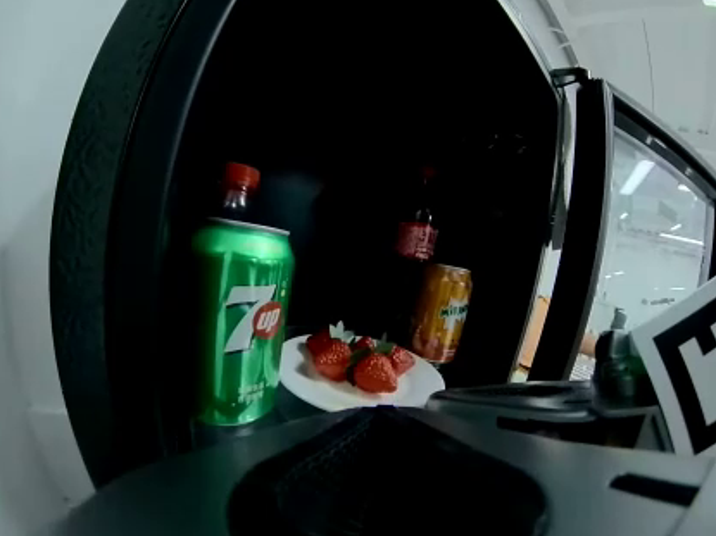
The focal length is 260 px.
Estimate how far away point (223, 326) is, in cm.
11.1
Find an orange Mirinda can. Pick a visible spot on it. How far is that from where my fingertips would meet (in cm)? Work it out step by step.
Where the fingertips would meet: at (392, 392), depth ≈ 11.0 cm
Orange Mirinda can: at (445, 293), depth ≈ 27.6 cm
Forward = object depth - fingertip depth = 27.6 - 11.0 = 16.6 cm
Right of the fingertips ≈ 7.0 cm
Down from the fingertips ≈ -3.1 cm
Straight-line distance = √(forward² + right² + down²) = √(16.6² + 7.0² + (-3.1)²) = 18.3 cm
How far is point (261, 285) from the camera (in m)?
0.12
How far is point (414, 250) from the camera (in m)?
0.32
